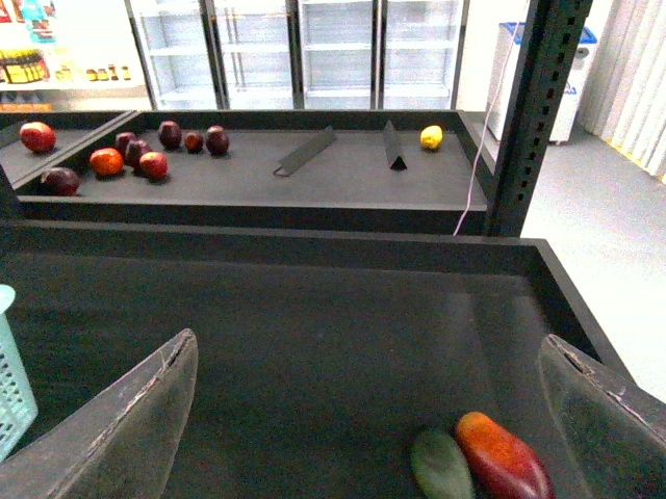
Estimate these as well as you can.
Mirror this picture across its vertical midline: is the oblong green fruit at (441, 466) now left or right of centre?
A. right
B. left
B

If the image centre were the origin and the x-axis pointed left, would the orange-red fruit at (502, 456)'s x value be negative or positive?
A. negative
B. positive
A

